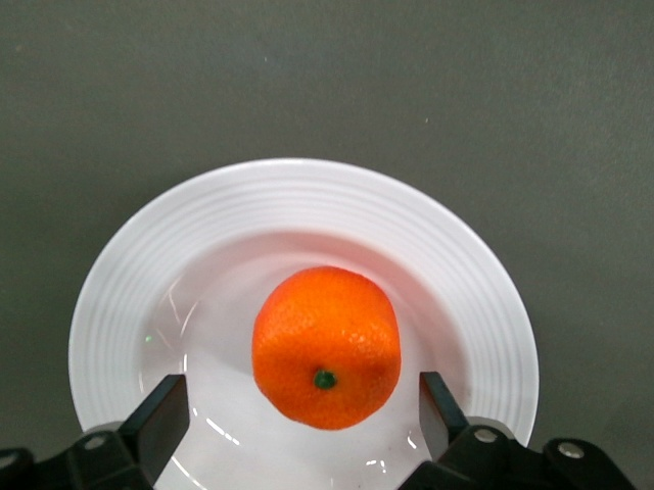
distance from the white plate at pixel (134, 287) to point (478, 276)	15 cm
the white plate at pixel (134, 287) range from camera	18 cm
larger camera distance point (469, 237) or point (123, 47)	Point (123, 47)
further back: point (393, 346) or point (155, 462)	Point (393, 346)
